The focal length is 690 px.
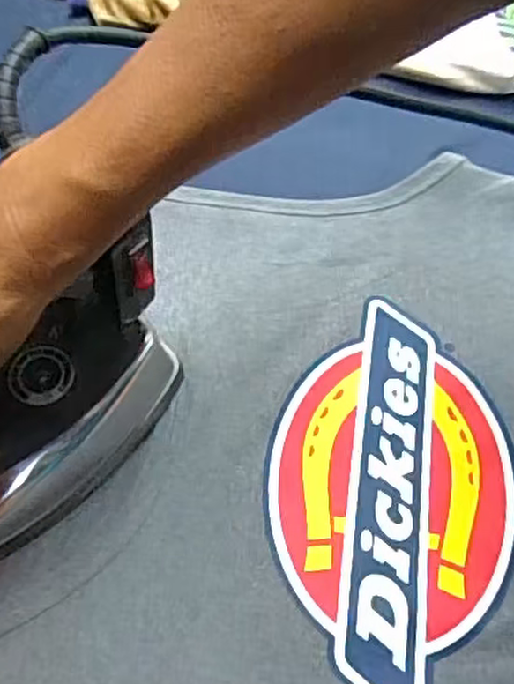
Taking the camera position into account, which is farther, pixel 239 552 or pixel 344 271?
pixel 344 271

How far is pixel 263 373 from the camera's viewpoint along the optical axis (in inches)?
16.27

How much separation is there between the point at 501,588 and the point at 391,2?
277 mm

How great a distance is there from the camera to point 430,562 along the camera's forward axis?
358 millimetres

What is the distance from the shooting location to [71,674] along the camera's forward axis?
1.050ft

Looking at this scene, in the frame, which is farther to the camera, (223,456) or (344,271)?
(344,271)

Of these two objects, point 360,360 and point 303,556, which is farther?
point 360,360

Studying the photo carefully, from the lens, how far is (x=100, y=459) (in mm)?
376

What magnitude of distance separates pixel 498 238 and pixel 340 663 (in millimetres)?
295

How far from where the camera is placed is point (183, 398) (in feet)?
1.316

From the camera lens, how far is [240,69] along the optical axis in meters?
0.239

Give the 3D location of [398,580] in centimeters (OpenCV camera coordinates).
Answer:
(7.2, 12.2, 35.1)

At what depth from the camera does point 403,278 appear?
45.7 cm

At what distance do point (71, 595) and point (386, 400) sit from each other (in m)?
0.203

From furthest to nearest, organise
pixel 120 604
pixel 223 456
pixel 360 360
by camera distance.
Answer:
pixel 360 360
pixel 223 456
pixel 120 604

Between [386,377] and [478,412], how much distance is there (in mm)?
56

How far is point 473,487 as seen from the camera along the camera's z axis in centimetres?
38.1

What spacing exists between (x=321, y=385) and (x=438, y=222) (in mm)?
156

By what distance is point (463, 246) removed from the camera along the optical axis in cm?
47.3

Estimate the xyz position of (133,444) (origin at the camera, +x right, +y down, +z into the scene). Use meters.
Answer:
(-0.068, 0.058, 0.384)

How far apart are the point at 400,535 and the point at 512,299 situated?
180mm

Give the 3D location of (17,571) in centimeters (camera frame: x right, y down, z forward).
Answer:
(-12.0, 11.6, 34.6)

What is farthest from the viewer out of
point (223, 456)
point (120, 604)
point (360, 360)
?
point (360, 360)
